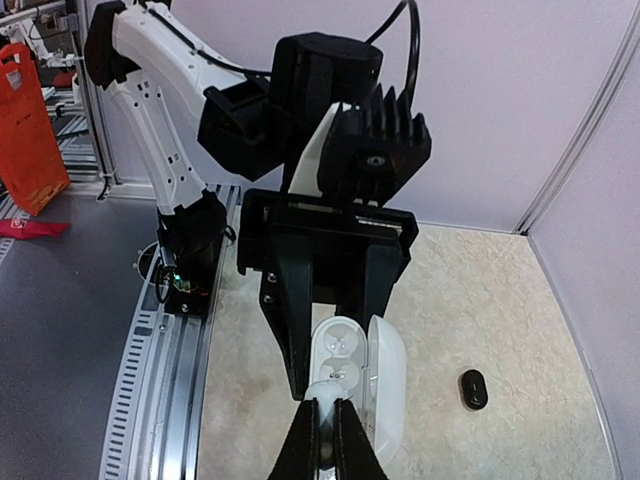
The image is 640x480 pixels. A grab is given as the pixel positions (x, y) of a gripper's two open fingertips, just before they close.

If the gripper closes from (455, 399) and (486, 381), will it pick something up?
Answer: Yes

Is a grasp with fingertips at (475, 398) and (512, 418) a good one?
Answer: No

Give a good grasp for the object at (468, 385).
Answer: [[452, 380], [491, 401]]

